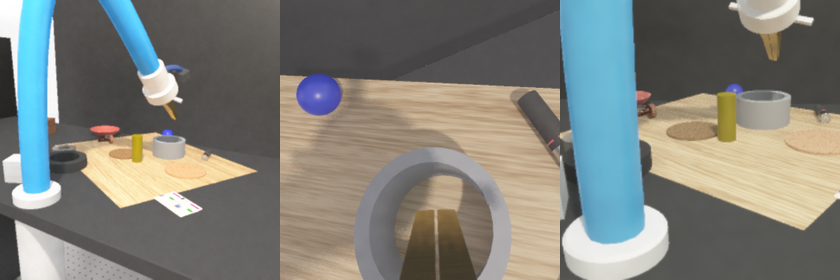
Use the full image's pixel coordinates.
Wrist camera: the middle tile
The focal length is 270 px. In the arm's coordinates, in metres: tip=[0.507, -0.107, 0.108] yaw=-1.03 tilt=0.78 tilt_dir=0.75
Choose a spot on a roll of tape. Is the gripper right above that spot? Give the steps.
Roll of tape: at (388, 202)
Spot straight below the gripper: (466, 225)
Offset right in the picture ~ -0.052 m
Offset up in the picture ~ 0.016 m
Picture right, in the arm's axes = (cos(yaw), sin(yaw)) = (cos(-1.03), sin(-1.03)) = (0.515, -0.857)
Picture up, in the arm's axes = (-sin(yaw), cos(yaw)) = (0.857, 0.515)
Move = offset right * picture right + offset up * picture up = -0.052 * (0.515, -0.857) + 0.016 * (0.857, 0.515) = (-0.013, 0.053) m
New position = tip + move = (0.507, -0.107) + (-0.013, 0.053) = (0.494, -0.054) m
Distance to move = sqrt((-0.013)**2 + 0.053**2) = 0.055 m
Lined up (within 0.02 m)? 0.055 >= 0.02, so no
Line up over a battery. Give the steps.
Battery: at (553, 131)
Spot straight below the gripper: (466, 225)
Offset right in the picture ~ 0.072 m
Offset up in the picture ~ 0.059 m
Picture right, in the arm's axes = (cos(yaw), sin(yaw)) = (cos(-1.03), sin(-1.03)) = (0.515, -0.857)
Picture up, in the arm's axes = (-sin(yaw), cos(yaw)) = (0.857, 0.515)
Move = offset right * picture right + offset up * picture up = 0.072 * (0.515, -0.857) + 0.059 * (0.857, 0.515) = (0.088, -0.031) m
New position = tip + move = (0.507, -0.107) + (0.088, -0.031) = (0.595, -0.138) m
Distance to move = sqrt(0.088**2 + (-0.031)**2) = 0.093 m
Lined up before moving (within 0.02 m)? 0.093 >= 0.02, so no
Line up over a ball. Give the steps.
Ball: at (318, 94)
Spot straight below the gripper: (466, 225)
Offset right in the picture ~ -0.118 m
Offset up in the picture ~ 0.109 m
Picture right, in the arm's axes = (cos(yaw), sin(yaw)) = (cos(-1.03), sin(-1.03)) = (0.515, -0.857)
Picture up, in the arm's axes = (-sin(yaw), cos(yaw)) = (0.857, 0.515)
Move = offset right * picture right + offset up * picture up = -0.118 * (0.515, -0.857) + 0.109 * (0.857, 0.515) = (0.033, 0.157) m
New position = tip + move = (0.507, -0.107) + (0.033, 0.157) = (0.540, 0.050) m
Distance to move = sqrt(0.033**2 + 0.157**2) = 0.160 m
Lined up before moving (within 0.02 m)? 0.160 >= 0.02, so no
